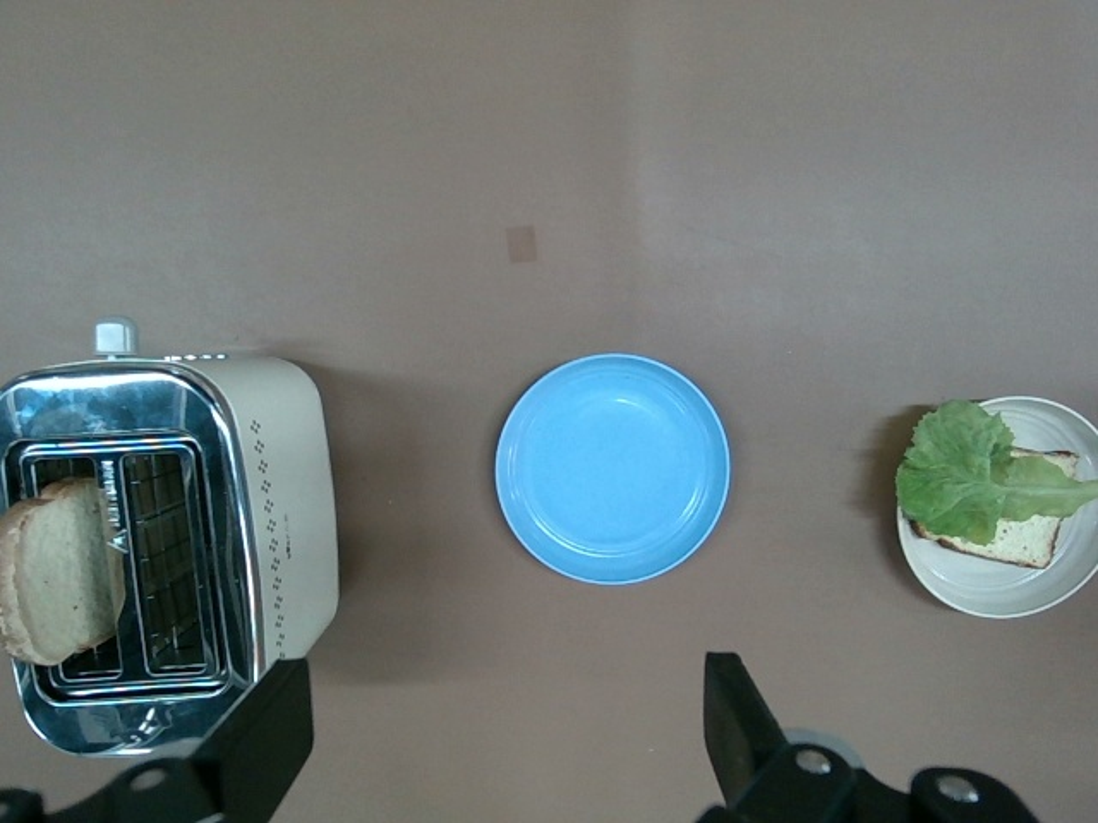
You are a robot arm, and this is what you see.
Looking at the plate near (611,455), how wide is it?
19.9 centimetres
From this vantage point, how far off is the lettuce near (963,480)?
55.5 centimetres
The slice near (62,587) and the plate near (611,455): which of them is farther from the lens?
the plate
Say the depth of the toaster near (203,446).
39.4 centimetres
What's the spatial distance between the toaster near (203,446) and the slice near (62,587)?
11.4 centimetres
